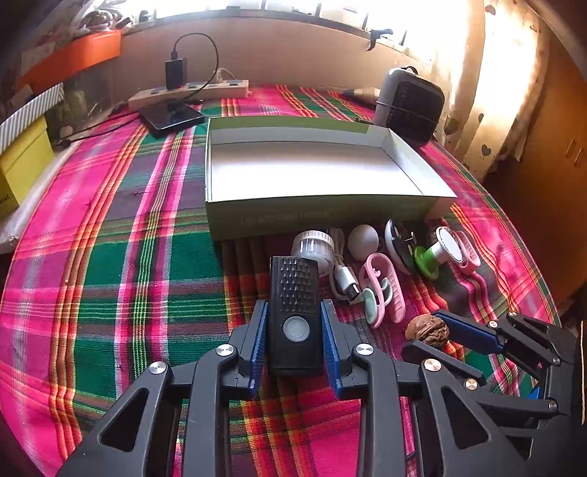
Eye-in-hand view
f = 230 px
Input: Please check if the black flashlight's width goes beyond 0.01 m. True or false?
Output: True
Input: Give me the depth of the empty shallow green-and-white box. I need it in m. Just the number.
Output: 0.157
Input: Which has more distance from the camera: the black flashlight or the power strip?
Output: power strip
